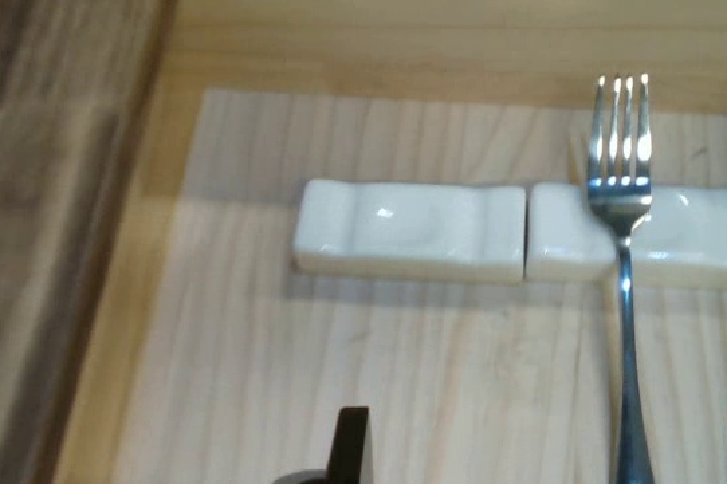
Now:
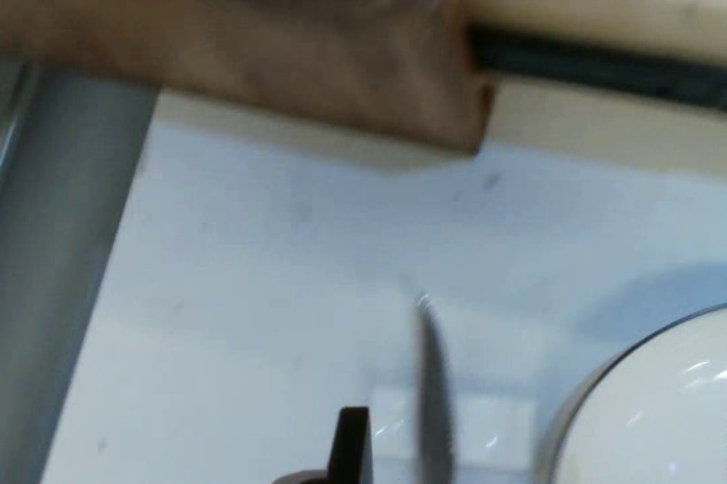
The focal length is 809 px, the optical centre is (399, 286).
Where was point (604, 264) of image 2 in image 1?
out of view
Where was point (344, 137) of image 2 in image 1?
out of view
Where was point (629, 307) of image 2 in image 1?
out of view
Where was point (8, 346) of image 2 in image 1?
out of view
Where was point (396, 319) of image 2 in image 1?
out of view
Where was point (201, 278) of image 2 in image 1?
out of view
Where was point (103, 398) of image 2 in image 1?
out of view
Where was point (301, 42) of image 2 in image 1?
out of view
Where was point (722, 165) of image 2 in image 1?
out of view
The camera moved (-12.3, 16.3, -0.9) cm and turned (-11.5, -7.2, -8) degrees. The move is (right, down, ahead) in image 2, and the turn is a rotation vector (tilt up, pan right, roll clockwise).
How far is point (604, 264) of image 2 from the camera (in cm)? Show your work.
In image 1: out of view, so can't triangulate
Depth by eye ≈ 37.0 cm
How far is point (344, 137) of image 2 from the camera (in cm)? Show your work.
In image 1: out of view, so can't triangulate
Depth by eye ≈ 40.6 cm
